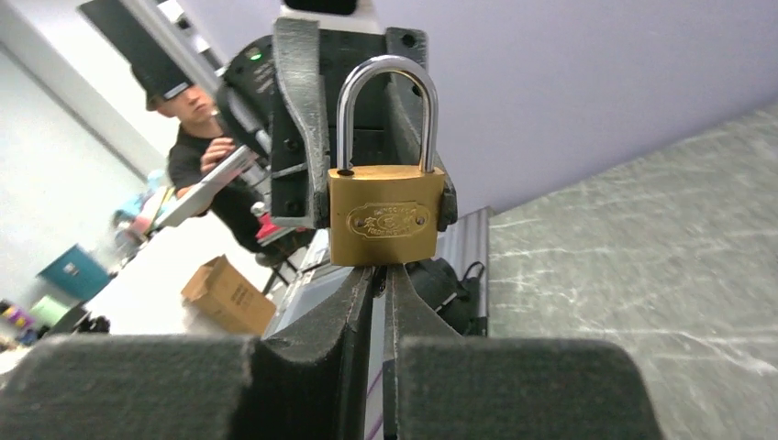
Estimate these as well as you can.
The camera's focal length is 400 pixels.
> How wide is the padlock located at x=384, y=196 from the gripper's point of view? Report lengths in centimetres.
about 3 centimetres
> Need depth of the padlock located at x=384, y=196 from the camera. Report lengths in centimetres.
about 12 centimetres
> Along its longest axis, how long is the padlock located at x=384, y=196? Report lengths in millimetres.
about 63 millimetres
